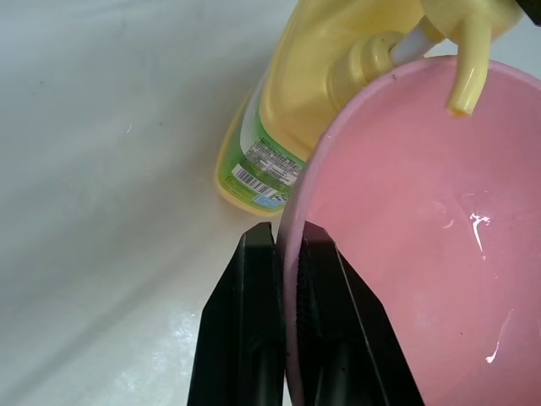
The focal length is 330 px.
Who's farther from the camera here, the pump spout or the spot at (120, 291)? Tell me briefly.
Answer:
The spot at (120, 291) is deeper.
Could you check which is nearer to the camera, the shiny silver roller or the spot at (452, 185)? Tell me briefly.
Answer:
I don't see the shiny silver roller anywhere in the frame.
